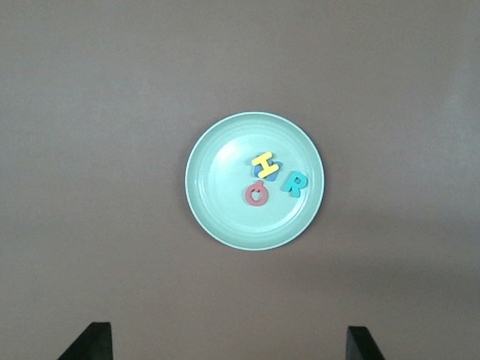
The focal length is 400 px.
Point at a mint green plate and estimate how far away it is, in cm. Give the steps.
Position in the image: (221, 221)
Endpoints: (185, 181), (324, 181)
Apparent size = 324 - 185 = 139 px
Physical size: about 20.0 cm
Depth = focal length * physical size / apparent size = 400 * 20.0 / 139 = 57.6 cm
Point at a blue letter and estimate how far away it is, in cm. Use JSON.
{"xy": [270, 178], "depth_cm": 59.1}
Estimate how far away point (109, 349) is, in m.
0.149
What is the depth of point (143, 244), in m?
0.608
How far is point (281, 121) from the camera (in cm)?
56.9
